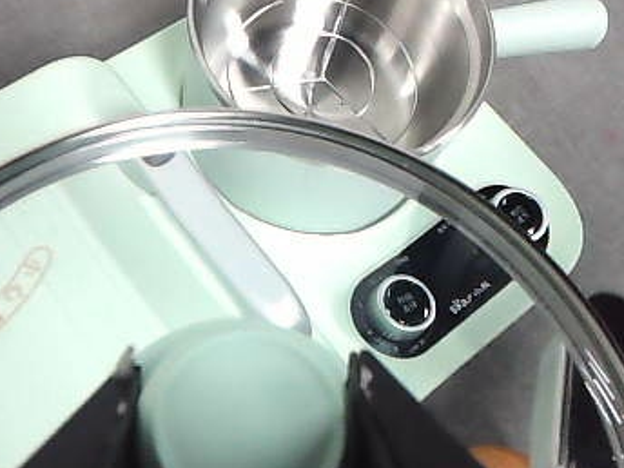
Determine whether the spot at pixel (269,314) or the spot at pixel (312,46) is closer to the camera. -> spot at pixel (269,314)
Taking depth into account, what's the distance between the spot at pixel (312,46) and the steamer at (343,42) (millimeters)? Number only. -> 18
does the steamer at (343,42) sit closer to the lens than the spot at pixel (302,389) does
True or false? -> false
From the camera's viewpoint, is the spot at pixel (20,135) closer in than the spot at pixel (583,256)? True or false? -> true
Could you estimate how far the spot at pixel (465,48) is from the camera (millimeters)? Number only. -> 431
